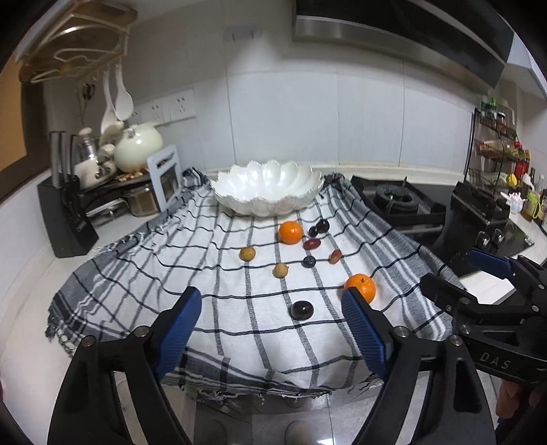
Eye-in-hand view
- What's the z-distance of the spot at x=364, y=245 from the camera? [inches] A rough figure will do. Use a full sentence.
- From the viewpoint of this photo, the spot at x=364, y=245 is 14 inches away.
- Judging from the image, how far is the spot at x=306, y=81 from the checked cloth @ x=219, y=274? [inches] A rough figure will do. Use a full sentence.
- In the real scene, the spot at x=306, y=81 and the checked cloth @ x=219, y=274 are separated by 23 inches, point to point.
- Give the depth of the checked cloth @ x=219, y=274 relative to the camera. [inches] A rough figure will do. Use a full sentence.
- The camera's distance to the checked cloth @ x=219, y=274 comes out to 13 inches.
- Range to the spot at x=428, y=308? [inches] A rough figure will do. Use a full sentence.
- Measured from the camera, the spot at x=428, y=308 is 9 inches away.
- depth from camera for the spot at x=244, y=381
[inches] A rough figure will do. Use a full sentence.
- The spot at x=244, y=381 lies at roughly 8 inches from the camera.
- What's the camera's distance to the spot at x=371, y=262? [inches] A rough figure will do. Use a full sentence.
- The distance between the lens and the spot at x=371, y=262 is 13 inches.
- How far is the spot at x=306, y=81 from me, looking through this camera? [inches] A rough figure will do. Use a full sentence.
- The spot at x=306, y=81 appears at a camera distance of 20 inches.
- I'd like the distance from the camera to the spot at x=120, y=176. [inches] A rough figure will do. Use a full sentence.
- Measured from the camera, the spot at x=120, y=176 is 19 inches away.
